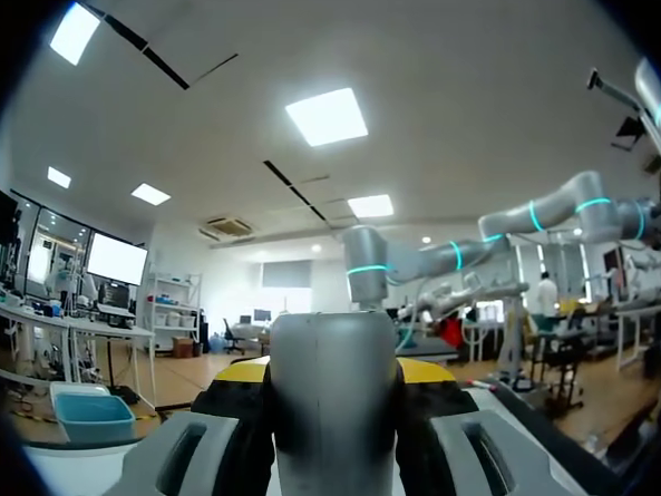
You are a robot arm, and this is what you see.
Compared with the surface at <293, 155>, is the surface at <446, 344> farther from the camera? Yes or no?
no
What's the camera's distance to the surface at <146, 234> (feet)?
approximately 12.9 feet
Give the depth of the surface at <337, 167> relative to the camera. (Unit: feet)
approximately 8.7 feet
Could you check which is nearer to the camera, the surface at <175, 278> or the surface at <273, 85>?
the surface at <273, 85>
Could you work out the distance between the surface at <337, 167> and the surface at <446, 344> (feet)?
approximately 7.2 feet
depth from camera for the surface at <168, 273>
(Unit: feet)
approximately 13.3 feet
